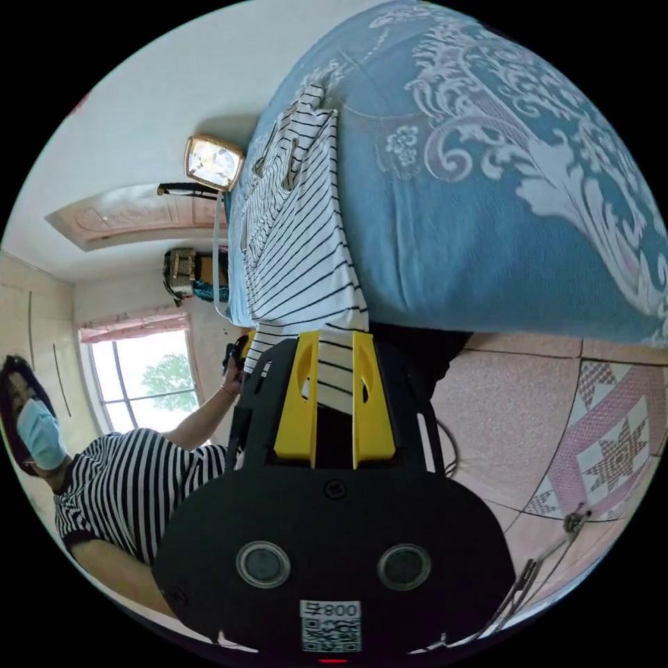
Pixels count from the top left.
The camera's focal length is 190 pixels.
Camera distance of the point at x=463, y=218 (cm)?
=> 12.1
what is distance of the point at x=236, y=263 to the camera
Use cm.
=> 99.0
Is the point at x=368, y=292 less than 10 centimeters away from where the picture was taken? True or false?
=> false
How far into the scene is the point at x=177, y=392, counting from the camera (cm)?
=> 317.3
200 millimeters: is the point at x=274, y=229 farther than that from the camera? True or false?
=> true
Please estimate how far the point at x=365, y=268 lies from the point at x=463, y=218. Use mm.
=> 124
